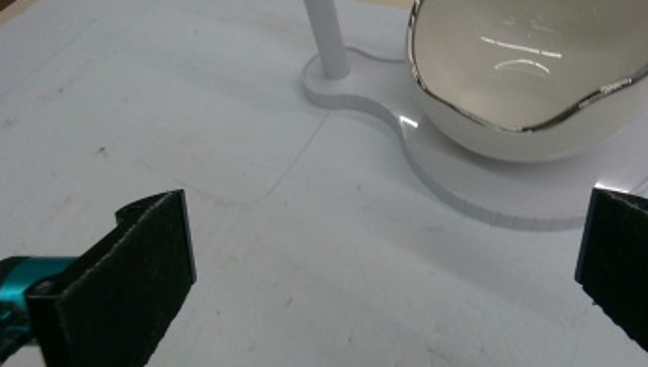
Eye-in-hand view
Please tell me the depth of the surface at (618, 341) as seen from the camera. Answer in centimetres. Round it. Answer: The depth is 20 cm.
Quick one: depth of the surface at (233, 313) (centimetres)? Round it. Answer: About 25 cm from the camera.
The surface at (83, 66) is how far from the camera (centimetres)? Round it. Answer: About 43 cm.
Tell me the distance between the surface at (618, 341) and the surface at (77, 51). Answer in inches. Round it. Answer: Roughly 21 in in a straight line.
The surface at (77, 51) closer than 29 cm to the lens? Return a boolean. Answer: false
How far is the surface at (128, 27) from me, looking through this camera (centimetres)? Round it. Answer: 46 cm from the camera.
